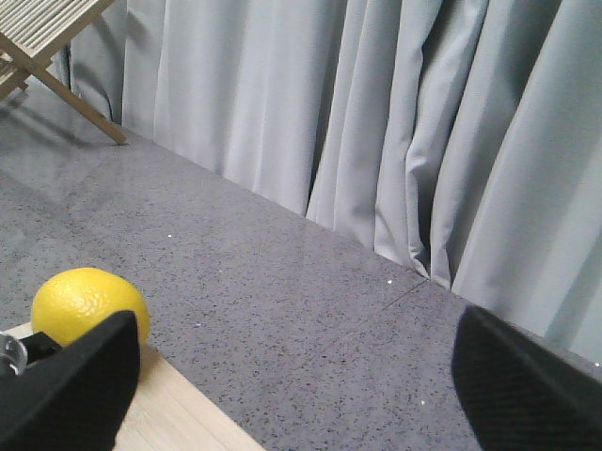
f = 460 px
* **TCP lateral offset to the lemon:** 13 centimetres to the left
